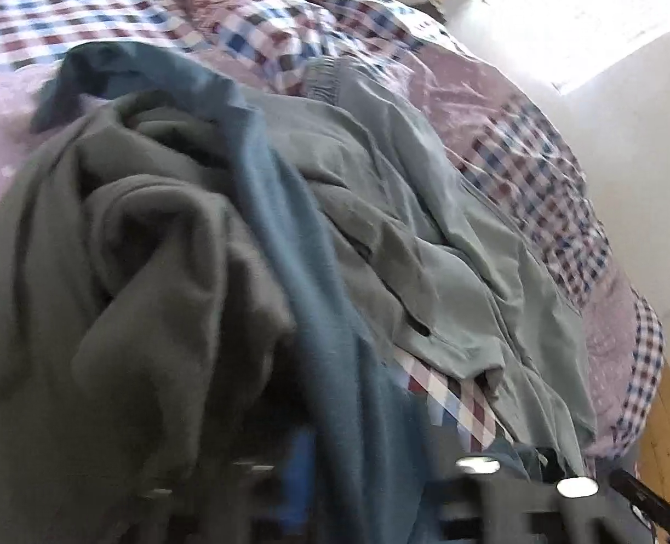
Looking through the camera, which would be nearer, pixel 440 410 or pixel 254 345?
pixel 254 345

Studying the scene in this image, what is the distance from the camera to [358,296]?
21.2 centimetres

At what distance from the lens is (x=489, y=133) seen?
57.6 cm

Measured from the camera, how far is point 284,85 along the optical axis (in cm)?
39.8

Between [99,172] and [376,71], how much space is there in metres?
0.47

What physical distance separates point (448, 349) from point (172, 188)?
30.6 cm

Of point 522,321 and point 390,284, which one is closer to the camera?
point 390,284

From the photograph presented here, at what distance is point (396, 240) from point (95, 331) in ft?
0.71

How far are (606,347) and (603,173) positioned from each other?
0.66m

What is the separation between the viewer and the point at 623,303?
711 millimetres

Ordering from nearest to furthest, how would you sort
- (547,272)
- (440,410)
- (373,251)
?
(373,251), (440,410), (547,272)

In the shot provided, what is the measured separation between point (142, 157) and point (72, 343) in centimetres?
7.1

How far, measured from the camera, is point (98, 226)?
3.68 inches

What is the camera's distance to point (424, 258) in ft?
1.08

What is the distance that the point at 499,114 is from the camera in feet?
1.98

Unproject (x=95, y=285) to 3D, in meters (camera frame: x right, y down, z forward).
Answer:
(-0.084, 0.001, 0.096)

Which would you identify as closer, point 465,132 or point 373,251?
point 373,251

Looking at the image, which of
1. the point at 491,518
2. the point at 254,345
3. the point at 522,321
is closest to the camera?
the point at 491,518

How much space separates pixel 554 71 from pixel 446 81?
2.086 ft

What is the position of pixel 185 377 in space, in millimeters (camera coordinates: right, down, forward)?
(-37, 25, 74)

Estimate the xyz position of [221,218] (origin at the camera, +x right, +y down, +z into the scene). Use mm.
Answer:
(-31, -15, 87)

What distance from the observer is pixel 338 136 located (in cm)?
28.7

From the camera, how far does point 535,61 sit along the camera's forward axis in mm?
819
